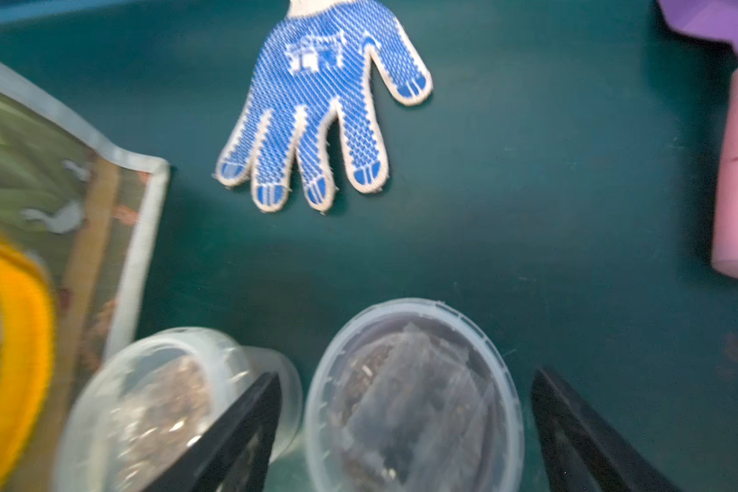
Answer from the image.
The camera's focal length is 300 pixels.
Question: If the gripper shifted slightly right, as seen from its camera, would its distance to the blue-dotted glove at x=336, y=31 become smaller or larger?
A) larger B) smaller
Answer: A) larger

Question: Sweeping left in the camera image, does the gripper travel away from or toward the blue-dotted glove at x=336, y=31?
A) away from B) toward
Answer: B) toward

